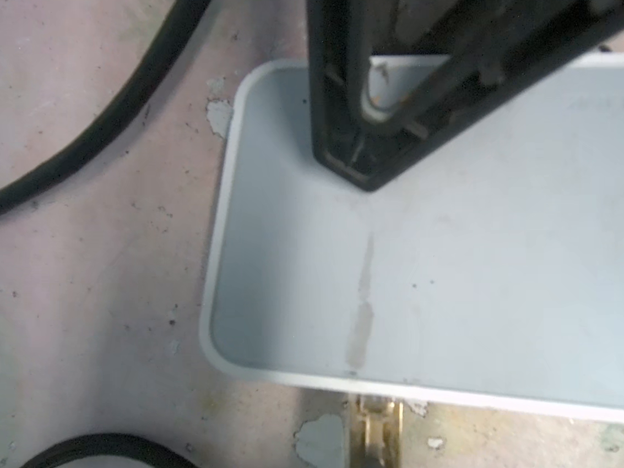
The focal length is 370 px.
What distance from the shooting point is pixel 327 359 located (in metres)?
0.093

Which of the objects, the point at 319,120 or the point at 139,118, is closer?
the point at 319,120

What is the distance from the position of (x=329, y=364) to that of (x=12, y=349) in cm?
12.6

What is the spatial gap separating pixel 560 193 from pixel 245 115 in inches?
3.30

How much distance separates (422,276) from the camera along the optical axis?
0.295ft

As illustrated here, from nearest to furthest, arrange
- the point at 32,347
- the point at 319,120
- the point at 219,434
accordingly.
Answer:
the point at 319,120
the point at 219,434
the point at 32,347

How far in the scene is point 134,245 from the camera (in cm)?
13.5

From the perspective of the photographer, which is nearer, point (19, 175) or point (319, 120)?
point (319, 120)

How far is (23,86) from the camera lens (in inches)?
5.83

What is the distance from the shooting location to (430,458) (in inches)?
4.00

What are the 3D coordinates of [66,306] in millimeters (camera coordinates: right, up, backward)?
(-84, -25, -143)

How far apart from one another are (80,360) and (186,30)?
108mm

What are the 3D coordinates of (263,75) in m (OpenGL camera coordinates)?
(-0.012, 0.038, -0.108)

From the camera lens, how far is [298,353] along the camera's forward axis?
9.5 centimetres

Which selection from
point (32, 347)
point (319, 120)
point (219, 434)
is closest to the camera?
point (319, 120)

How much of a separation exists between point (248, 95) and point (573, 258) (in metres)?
0.091

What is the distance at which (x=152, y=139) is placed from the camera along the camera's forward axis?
5.23 inches

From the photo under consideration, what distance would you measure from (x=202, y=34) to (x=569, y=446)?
6.25 inches

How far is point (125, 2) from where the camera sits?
0.447 ft

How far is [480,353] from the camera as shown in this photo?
8.3 centimetres

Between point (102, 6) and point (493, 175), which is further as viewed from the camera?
point (102, 6)

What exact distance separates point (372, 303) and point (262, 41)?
81mm

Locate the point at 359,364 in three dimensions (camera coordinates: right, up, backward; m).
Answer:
(0.012, -0.031, -0.090)
